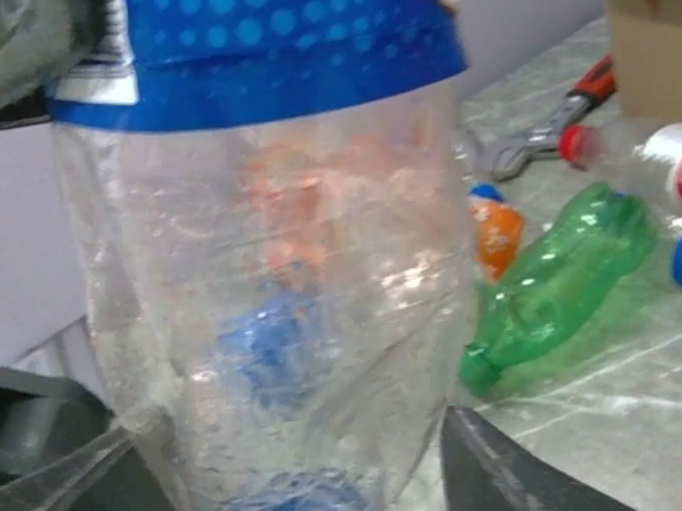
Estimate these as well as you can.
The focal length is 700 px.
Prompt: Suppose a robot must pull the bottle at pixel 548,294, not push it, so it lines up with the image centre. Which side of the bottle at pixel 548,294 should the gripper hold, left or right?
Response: Left.

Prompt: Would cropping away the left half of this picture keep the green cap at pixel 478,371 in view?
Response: Yes.

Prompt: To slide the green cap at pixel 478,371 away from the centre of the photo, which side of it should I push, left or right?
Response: Left.

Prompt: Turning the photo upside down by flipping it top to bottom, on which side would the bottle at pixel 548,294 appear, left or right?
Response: Right.

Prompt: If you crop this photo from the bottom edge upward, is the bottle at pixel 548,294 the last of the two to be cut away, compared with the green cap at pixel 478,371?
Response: Yes.

